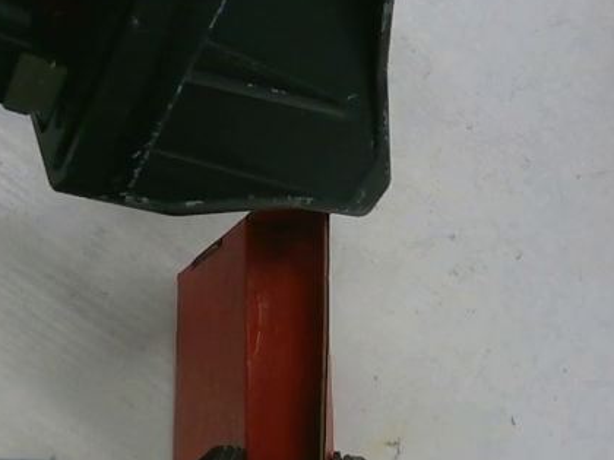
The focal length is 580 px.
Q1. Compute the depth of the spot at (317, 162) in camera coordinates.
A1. ~10.9 cm.

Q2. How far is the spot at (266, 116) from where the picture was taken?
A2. ~9.9 cm.

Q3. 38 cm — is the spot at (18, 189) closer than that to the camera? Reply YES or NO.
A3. YES.

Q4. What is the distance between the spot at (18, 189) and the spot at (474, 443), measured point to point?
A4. ~20.8 cm.

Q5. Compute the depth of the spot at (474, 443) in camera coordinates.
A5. ~24.2 cm.

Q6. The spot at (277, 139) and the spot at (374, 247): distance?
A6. ~15.4 cm.

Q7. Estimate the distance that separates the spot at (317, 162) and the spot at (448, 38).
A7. ~22.1 cm.

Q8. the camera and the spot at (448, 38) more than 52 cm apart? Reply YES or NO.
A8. NO.

